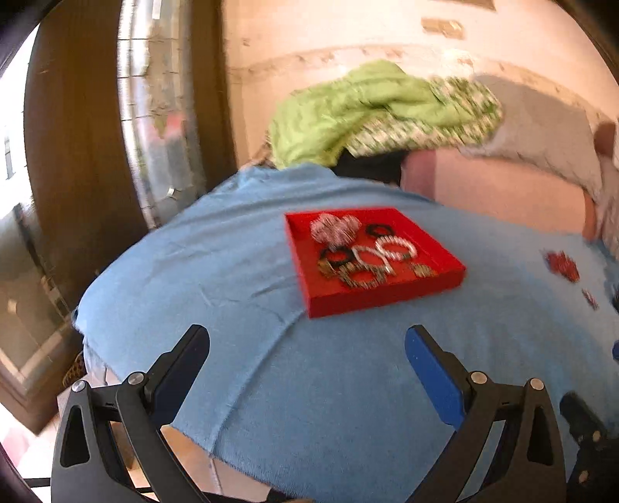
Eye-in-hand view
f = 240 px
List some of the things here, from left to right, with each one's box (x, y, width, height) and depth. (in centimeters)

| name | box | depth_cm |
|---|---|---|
| blue tablecloth | [76, 164, 543, 339] | 17.5 |
| green blanket | [269, 60, 233, 109] | 67.5 |
| red tray | [285, 208, 181, 110] | 25.3 |
| pink scrunchie | [310, 213, 51, 35] | 40.0 |
| black hair tie | [320, 246, 35, 24] | 37.5 |
| black hair tie | [366, 224, 29, 14] | 45.1 |
| silver bracelet | [375, 236, 42, 26] | 36.4 |

